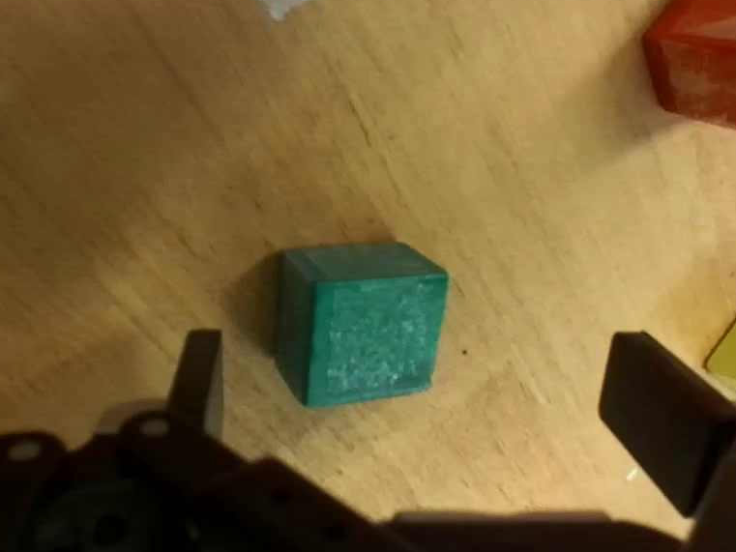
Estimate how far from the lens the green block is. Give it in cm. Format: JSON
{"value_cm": 16.6}
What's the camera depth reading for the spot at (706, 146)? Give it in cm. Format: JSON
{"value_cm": 22.3}
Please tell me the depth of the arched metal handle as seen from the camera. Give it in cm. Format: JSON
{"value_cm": null}
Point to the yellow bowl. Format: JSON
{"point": null}
